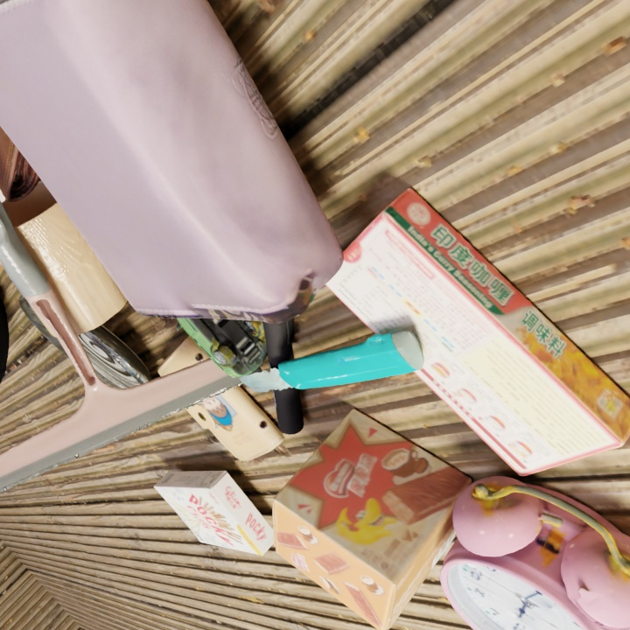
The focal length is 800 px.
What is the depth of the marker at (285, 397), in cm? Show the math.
Edges: (278, 323), (291, 434)
Real size across the line of sight: about 8.0 cm
Size in the image = sqrt((291 - 278)^2 + (434 - 323)^2) = 112 px
Depth = focal length * real size / size in the image = 800 * 8.0 / 112 = 57.1 cm
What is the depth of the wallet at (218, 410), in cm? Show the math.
Edges: (169, 355), (271, 452)
Real size across the line of sight: about 12.0 cm
Size in the image = sqrt((271 - 169)^2 + (452 - 355)^2) = 141 px
Depth = focal length * real size / size in the image = 800 * 12.0 / 141 = 68.1 cm
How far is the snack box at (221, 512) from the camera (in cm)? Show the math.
Edges: (186, 471), (257, 554)
Real size across the line of sight: about 11.2 cm
Size in the image = sqrt((257 - 186)^2 + (554 - 471)^2) = 109 px
Depth = focal length * real size / size in the image = 800 * 11.2 / 109 = 82.2 cm
